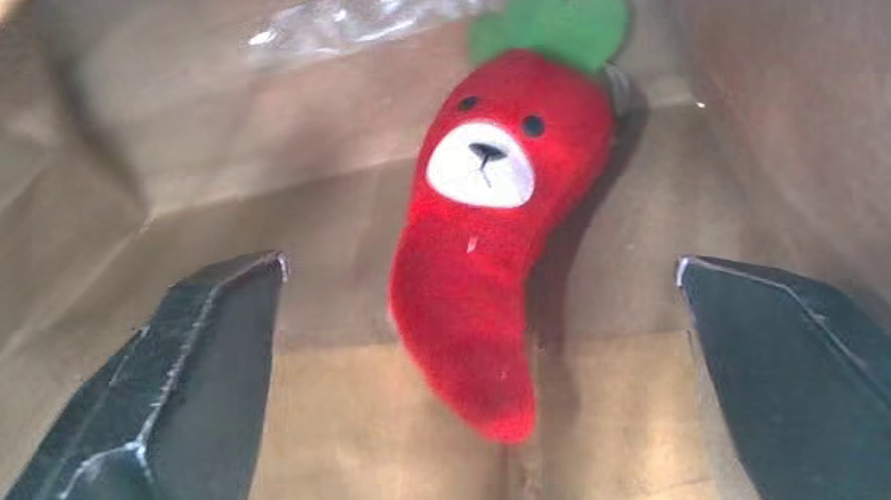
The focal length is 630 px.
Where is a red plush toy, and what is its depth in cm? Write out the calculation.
Position in the image: (518, 141)
Edge pixels: (415, 175), (563, 216)
Span in the image = √((563 - 415)² + (216 - 175)²) = 154 px
True span ≈ 4.1 cm
Depth = focal length · true span / span in the image = 630 · 4.1 / 154 = 16.8 cm
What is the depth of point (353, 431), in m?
0.154
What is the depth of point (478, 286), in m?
0.154
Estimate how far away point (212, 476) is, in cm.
7.2
